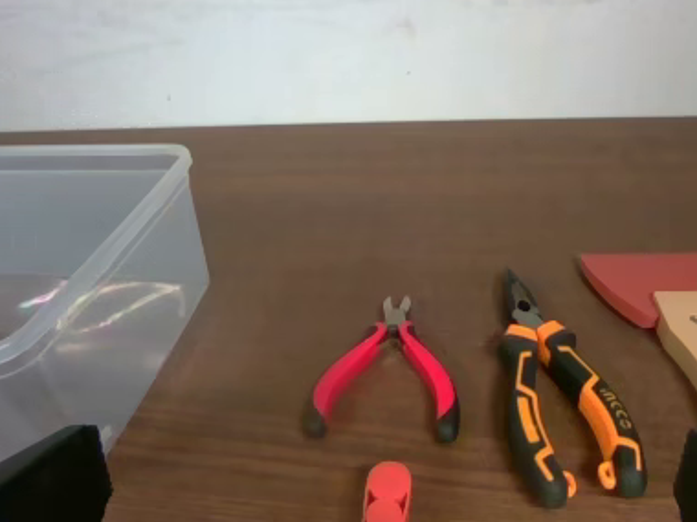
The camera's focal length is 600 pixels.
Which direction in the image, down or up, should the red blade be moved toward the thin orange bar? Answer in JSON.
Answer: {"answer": "down"}
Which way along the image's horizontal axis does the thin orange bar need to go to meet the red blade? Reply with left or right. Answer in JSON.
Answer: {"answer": "right"}
